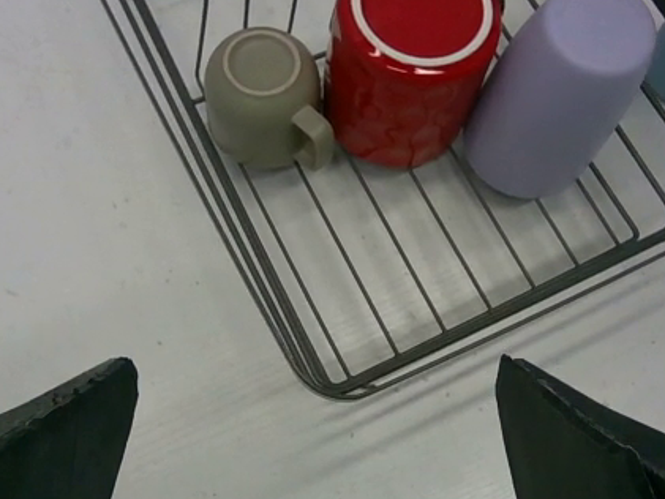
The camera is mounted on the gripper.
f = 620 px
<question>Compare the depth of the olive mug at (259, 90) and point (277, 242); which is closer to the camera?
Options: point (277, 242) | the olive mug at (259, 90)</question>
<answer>the olive mug at (259, 90)</answer>
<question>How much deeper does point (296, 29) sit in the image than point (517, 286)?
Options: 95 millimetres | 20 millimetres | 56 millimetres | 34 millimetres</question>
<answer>56 millimetres</answer>
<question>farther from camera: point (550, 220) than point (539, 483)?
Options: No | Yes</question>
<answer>Yes</answer>
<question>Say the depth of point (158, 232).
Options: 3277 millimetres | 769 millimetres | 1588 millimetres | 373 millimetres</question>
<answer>373 millimetres</answer>
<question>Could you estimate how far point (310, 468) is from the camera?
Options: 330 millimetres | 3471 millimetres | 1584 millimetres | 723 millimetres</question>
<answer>330 millimetres</answer>
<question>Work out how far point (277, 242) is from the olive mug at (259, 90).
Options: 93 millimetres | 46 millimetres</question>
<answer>93 millimetres</answer>
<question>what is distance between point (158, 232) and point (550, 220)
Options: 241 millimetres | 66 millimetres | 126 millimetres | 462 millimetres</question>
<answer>241 millimetres</answer>
